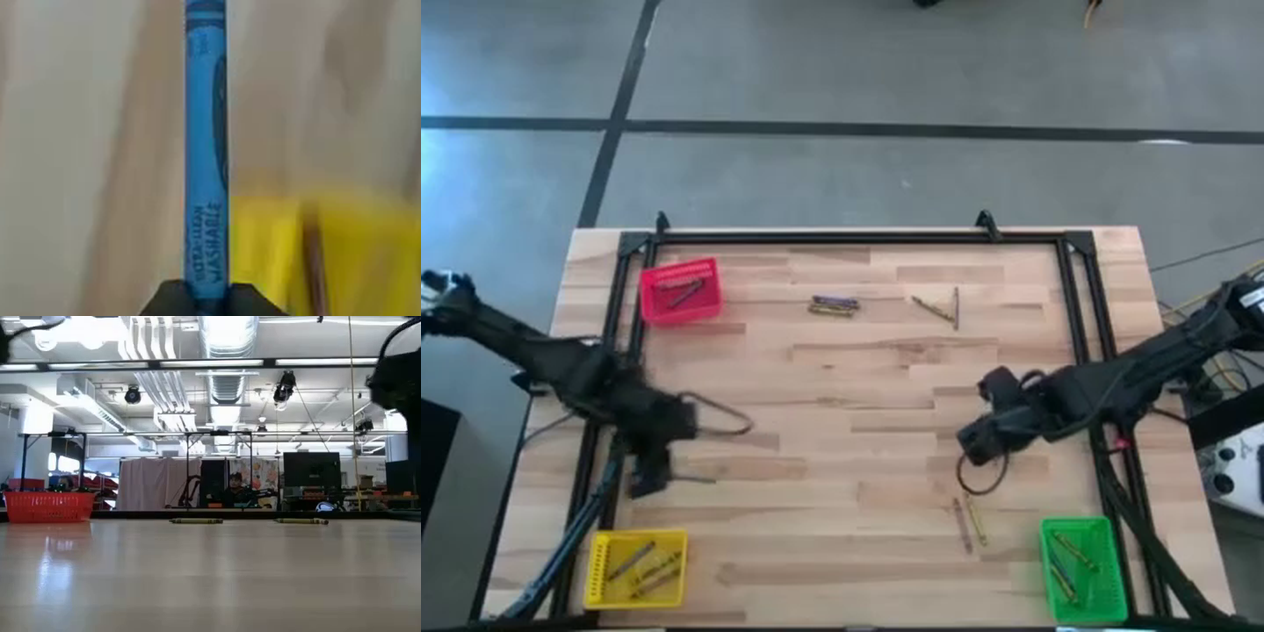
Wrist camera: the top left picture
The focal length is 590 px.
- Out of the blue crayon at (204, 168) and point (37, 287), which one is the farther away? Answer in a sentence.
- Of the blue crayon at (204, 168) and point (37, 287), the more remote from the camera is point (37, 287).
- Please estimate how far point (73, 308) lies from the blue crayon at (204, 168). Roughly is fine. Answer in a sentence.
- Point (73, 308) and the blue crayon at (204, 168) are 15 cm apart.
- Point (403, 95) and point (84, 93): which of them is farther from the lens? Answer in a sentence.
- Of point (403, 95) and point (84, 93), the more remote from the camera is point (403, 95).
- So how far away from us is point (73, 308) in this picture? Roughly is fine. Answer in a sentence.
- The estimated depth of point (73, 308) from the camera is 22 cm.
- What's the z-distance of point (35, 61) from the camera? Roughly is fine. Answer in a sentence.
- The distance from the camera to point (35, 61) is 20 cm.
